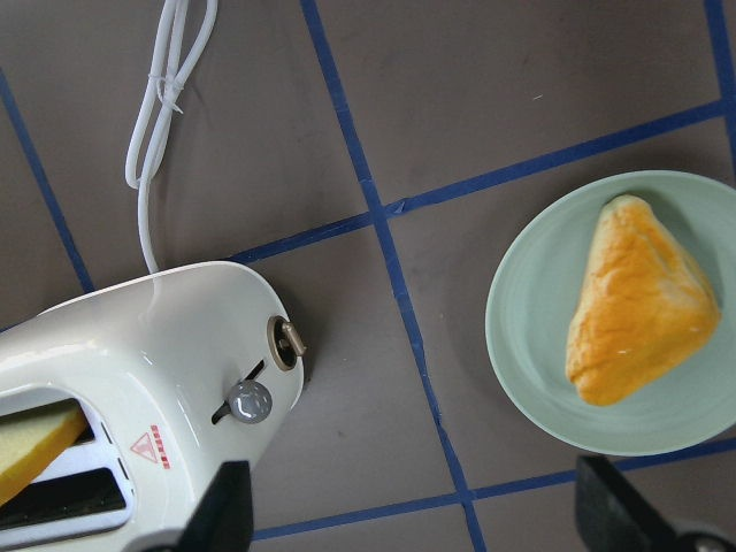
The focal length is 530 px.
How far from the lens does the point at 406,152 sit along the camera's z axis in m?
0.371

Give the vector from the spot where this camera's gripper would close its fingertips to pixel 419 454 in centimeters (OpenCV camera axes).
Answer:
(2.5, 8.8, 27.1)

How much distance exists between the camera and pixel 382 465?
43.8cm

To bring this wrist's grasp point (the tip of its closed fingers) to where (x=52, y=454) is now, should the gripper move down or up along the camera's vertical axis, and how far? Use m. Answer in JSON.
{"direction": "down", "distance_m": 0.032}

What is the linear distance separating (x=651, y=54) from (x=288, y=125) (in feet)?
0.796

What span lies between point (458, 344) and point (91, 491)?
0.257 meters

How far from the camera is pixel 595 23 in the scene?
335mm

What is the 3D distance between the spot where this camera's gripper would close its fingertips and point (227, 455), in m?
0.158

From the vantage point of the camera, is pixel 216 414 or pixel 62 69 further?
pixel 62 69

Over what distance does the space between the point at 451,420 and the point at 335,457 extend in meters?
0.103

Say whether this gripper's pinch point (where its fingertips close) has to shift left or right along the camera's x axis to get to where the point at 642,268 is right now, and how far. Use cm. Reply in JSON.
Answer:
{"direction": "right", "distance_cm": 15.4}

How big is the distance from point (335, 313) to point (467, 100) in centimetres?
18.1

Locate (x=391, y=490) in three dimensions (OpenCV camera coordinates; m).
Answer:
(0.014, 0.182, 0.443)

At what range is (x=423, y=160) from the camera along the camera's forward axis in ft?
1.217

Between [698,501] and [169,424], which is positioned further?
[698,501]

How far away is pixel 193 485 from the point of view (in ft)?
0.891

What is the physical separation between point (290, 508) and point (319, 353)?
15.1cm

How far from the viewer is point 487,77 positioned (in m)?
0.352

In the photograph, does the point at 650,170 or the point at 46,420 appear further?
the point at 650,170

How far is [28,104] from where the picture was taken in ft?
1.312

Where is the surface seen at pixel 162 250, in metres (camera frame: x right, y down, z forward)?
(-0.166, -0.017, 0.415)

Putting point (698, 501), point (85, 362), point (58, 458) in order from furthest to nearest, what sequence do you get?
point (698, 501) > point (58, 458) > point (85, 362)

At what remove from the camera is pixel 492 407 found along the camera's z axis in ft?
1.350

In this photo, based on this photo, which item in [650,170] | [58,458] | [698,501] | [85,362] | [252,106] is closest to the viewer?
[85,362]

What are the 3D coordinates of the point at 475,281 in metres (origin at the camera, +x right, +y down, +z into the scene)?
(0.074, 0.006, 0.388)

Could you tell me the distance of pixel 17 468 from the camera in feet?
0.821

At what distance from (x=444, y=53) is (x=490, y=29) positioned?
0.106ft
